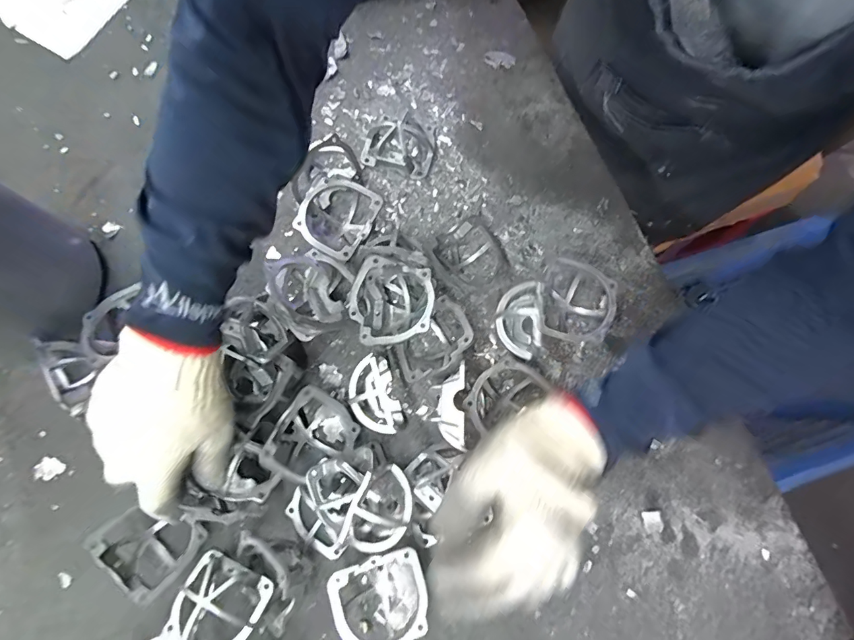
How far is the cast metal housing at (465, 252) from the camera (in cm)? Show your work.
Endpoints: (450, 229), (488, 286)
True size ≈ 7.8 cm
Size in pixels = √((488 − 450)² + (286 − 229)²) = 69 px
Focal length ≈ 430 px
Depth = focal length × true size / size in pixels = 430 × 7.8 / 69 = 48.6 cm
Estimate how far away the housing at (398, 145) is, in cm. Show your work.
Endpoints: (367, 134), (436, 152)
True size ≈ 8.6 cm
Size in pixels = √((436 − 367)² + (152 − 134)²) = 71 px
Depth = focal length × true size / size in pixels = 430 × 8.6 / 71 = 52.1 cm
